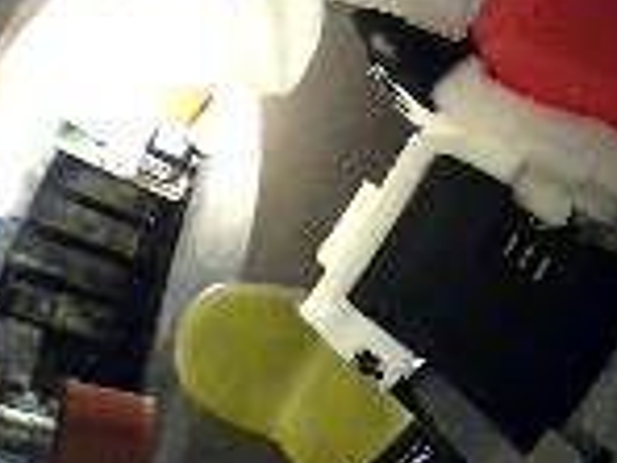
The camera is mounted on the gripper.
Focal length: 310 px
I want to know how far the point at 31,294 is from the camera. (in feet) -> 8.0 ft
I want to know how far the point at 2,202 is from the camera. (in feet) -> 7.7 ft
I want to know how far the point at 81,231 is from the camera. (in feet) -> 9.6 ft
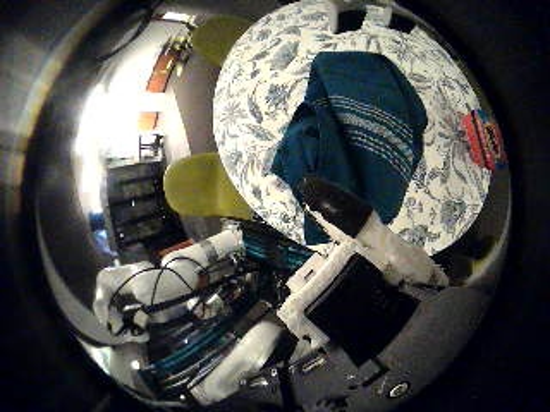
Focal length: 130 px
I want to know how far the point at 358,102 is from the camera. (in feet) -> 0.4 ft
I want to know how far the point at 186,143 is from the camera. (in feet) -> 6.2 ft
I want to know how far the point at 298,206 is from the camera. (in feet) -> 1.0 ft
